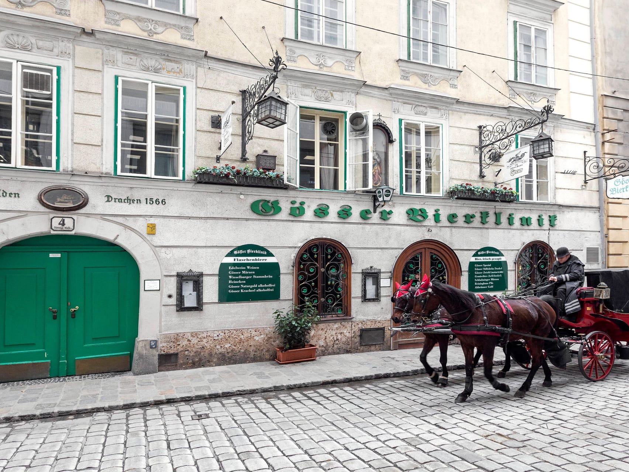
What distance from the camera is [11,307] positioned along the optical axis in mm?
7852

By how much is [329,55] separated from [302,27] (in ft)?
2.80

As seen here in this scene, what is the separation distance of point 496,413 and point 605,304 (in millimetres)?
3631

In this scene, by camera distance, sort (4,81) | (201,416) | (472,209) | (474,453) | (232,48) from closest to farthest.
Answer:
(474,453) < (201,416) < (4,81) < (232,48) < (472,209)

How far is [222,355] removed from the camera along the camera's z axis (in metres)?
9.02

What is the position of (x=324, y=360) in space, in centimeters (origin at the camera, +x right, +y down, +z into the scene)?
(21, 259, 946)

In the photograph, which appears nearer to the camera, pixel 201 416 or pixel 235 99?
pixel 201 416

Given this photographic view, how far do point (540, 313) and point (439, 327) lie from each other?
1851mm

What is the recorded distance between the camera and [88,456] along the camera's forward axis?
492 centimetres

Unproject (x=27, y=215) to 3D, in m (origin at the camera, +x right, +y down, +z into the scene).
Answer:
(-4.86, -0.35, 7.69)

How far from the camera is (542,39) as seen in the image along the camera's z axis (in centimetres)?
1302

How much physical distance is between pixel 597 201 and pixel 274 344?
34.9ft

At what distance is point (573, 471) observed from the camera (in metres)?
4.46

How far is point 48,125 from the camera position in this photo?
802cm

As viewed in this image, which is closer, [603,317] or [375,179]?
[603,317]

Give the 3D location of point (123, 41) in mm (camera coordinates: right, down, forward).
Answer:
(-3525, -3590, 8378)

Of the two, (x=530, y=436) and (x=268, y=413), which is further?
(x=268, y=413)

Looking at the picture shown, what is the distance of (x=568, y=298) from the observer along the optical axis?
8.25m

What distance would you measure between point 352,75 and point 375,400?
281 inches

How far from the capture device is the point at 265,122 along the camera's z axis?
8.36 m

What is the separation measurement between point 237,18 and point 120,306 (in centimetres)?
625

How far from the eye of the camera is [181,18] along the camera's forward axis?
8.87 m

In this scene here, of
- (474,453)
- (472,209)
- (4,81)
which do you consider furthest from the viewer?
(472,209)
